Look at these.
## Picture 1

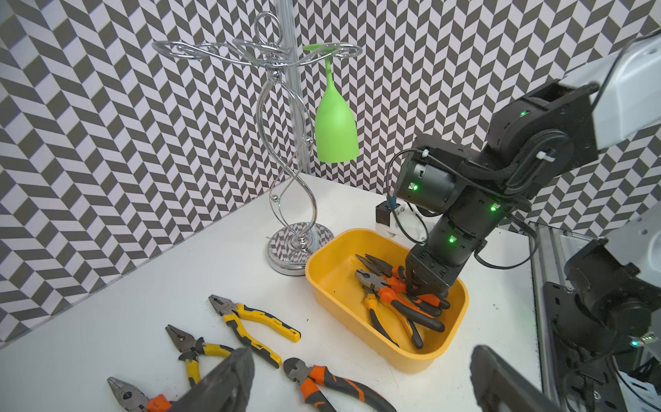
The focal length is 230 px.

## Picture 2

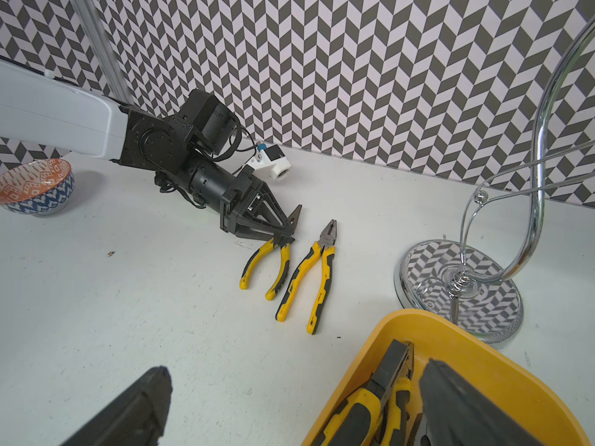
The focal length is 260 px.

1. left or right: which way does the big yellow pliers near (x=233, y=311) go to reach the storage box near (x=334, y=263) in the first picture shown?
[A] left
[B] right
B
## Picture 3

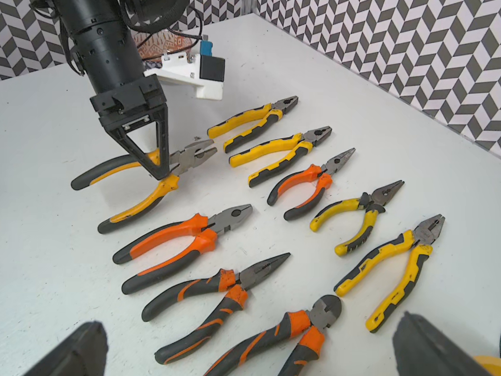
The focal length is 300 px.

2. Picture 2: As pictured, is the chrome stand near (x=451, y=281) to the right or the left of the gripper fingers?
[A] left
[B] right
B
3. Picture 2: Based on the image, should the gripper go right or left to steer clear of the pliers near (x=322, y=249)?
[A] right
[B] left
B
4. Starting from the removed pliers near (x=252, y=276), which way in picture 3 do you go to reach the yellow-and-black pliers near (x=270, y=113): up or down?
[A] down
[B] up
B
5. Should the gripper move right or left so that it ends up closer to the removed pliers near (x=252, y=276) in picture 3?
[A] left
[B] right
B
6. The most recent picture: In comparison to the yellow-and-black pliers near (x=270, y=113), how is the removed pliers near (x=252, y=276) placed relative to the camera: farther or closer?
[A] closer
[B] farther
A
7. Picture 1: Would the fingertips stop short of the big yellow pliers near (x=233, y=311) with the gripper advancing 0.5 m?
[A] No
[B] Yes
A
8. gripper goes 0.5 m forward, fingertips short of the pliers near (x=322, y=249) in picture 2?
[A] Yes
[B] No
B
